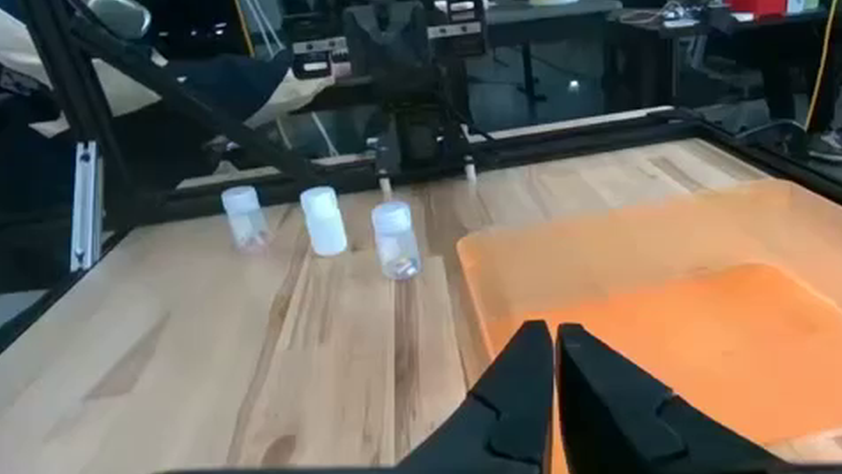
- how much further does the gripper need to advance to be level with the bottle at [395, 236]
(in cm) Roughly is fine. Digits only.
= 36
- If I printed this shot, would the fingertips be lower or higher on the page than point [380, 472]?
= higher
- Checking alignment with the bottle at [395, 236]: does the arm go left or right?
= left
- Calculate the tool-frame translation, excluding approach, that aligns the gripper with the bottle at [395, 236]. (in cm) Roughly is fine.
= 10 to the left, 11 down
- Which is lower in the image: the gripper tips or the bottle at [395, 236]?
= the gripper tips
